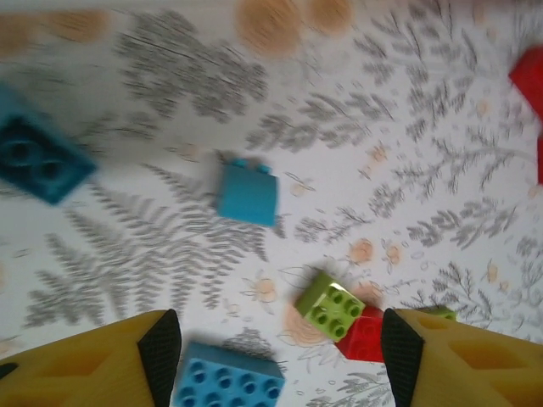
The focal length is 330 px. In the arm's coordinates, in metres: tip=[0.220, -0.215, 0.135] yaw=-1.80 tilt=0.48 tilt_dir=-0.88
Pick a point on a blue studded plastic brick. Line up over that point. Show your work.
Blue studded plastic brick: pixel (44, 164)
Where the gripper would land: (221, 246)
Gap right in the picture ≈ -0.089 m
Gap up in the picture ≈ 0.051 m
Picture right, in the arm's axes = (cos(yaw), sin(yaw)) = (cos(-1.80), sin(-1.80)) = (-0.227, -0.974)
Picture up, in the arm's axes = (-sin(yaw), cos(yaw)) = (0.974, -0.227)
Move = gap right × picture right + gap up × picture up = -0.089 × (-0.227, -0.974) + 0.051 × (0.974, -0.227) = (0.070, 0.075) m
Goal = tip + move = (0.220, -0.215) + (0.070, 0.075) = (0.290, -0.140) m
Length of the move = √(0.070² + 0.075²) = 0.103 m
Lined up before the move (within 0.02 m)? 0.103 ≥ 0.02, so no
